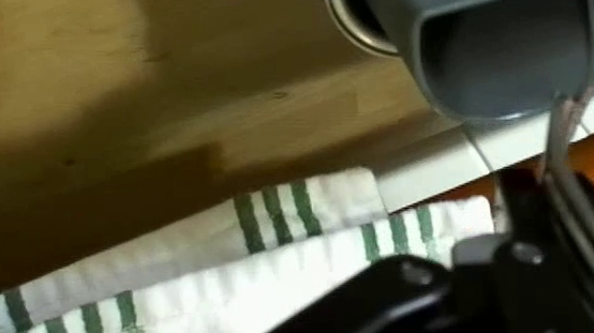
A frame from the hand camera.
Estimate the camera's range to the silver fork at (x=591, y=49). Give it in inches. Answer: 9.8 in
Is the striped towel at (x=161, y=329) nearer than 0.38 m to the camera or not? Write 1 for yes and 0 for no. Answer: 1
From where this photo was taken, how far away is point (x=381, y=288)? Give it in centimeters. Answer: 11.6 cm
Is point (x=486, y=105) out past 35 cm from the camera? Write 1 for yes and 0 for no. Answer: 0
